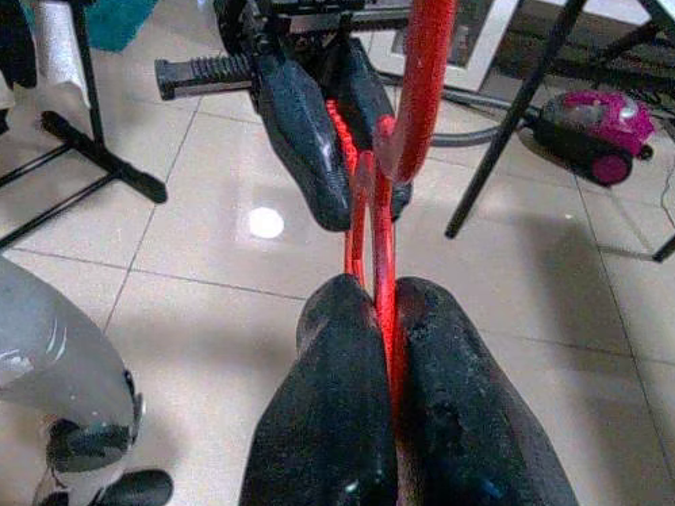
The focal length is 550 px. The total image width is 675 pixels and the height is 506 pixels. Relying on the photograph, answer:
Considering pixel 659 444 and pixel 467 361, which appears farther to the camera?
pixel 659 444

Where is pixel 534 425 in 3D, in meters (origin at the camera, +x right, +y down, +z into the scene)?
(0.024, 0.021, 0.066)

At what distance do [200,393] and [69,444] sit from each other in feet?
1.402

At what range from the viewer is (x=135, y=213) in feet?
3.916

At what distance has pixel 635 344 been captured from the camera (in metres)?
1.238

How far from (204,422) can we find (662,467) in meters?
0.870

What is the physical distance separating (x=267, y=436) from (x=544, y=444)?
3.4cm

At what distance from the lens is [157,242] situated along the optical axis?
114.5cm

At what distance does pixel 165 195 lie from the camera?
48.02 inches

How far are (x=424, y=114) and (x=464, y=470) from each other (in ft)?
0.138

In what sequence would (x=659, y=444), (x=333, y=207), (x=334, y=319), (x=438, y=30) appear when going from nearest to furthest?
1. (x=438, y=30)
2. (x=334, y=319)
3. (x=333, y=207)
4. (x=659, y=444)

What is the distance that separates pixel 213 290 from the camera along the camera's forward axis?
42.98 inches

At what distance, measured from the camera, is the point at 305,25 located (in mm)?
181

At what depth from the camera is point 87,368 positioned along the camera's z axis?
483 millimetres

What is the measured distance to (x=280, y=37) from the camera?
7.15 inches

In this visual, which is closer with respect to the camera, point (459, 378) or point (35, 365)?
point (459, 378)

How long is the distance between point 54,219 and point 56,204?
3.5 centimetres

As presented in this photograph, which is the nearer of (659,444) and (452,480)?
(452,480)

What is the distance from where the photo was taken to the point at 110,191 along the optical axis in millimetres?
1221

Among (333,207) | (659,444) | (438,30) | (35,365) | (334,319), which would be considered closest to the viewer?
(438,30)

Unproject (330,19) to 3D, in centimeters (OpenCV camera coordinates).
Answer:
(-0.2, -7.9, 18.6)

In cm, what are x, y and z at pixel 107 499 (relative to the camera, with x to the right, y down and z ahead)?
(-31.5, 33.9, 74.3)

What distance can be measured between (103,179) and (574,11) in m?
0.985
